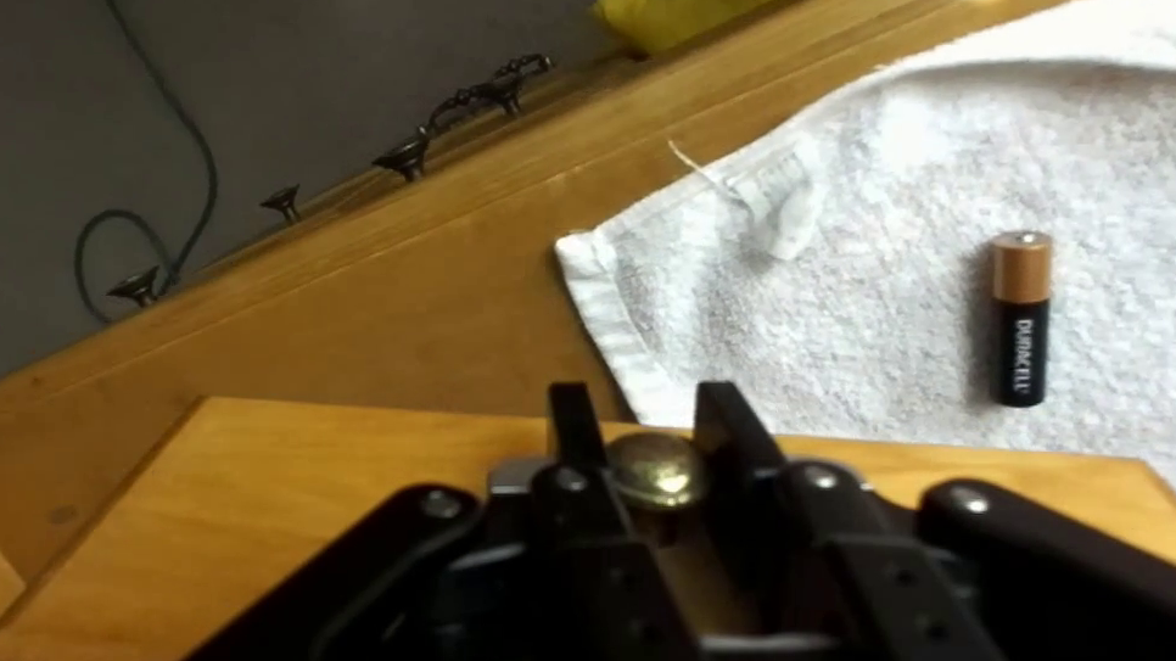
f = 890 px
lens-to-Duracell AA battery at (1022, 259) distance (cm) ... 23
